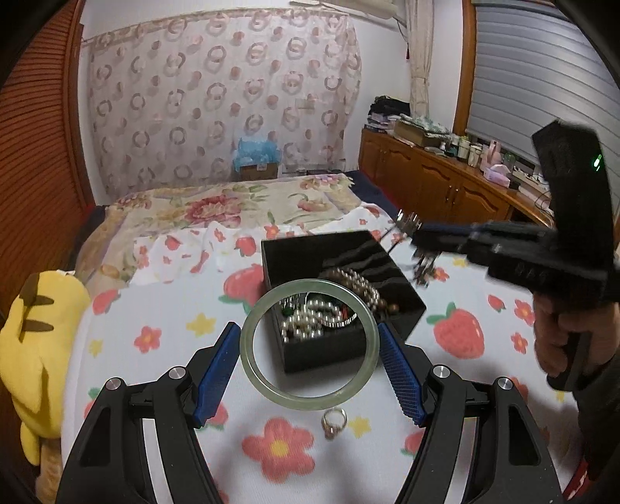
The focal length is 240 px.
Please give distance of the surface at (277, 85) from the surface at (428, 326). (Unit: m) Leave out the unit. -> 2.002
camera to the surface at (336, 168) distance pls
(Unit: m) Leave out the unit. -> 2.078
Tell me the distance between the surface at (140, 268) and the surface at (395, 211). (Unit: m) Leave out the unit. -> 1.064
How far off is the surface at (277, 85) from whoever took this picture (m)? Leave out the unit. -> 1.509
Estimate the distance between the camera and the surface at (428, 326). (Unit: m) Leave out the unit. -> 0.244
Compute the depth of the surface at (507, 324) in camera coordinates. (Unit: m) Leave out the unit. -> 0.240
